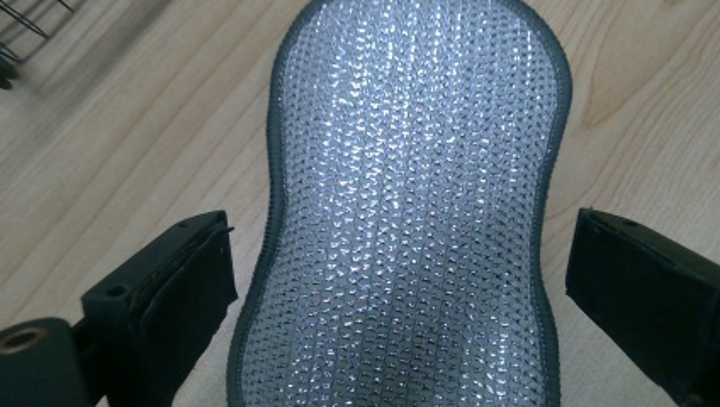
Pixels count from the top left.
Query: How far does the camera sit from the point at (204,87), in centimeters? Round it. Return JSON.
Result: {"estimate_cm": 15}
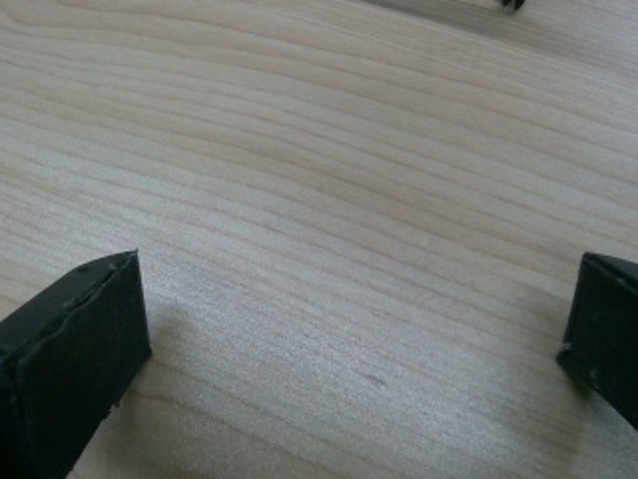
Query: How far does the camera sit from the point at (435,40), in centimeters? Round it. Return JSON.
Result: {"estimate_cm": 15}
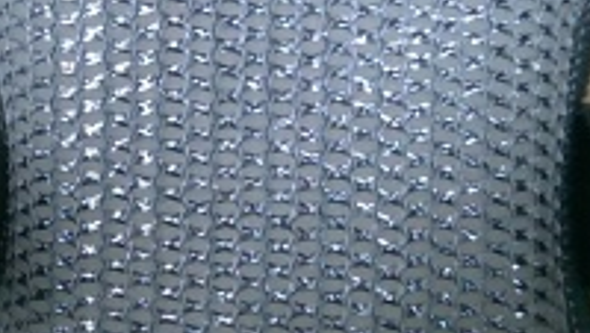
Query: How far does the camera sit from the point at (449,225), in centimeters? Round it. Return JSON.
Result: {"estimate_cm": 8}
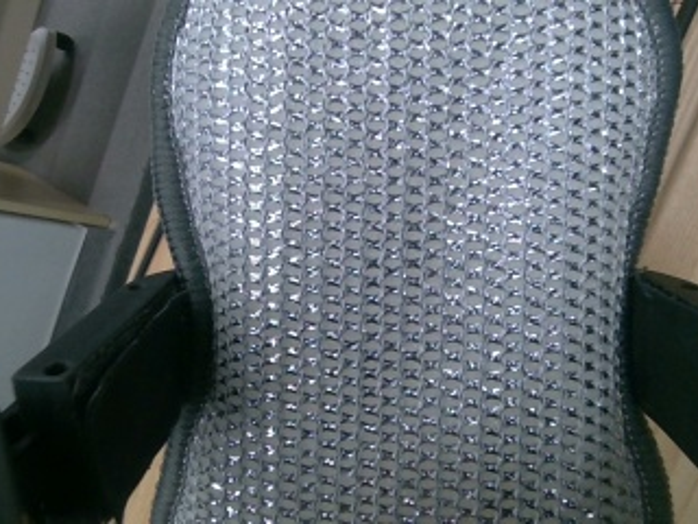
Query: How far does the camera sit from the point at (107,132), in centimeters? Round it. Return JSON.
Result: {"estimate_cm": 134}
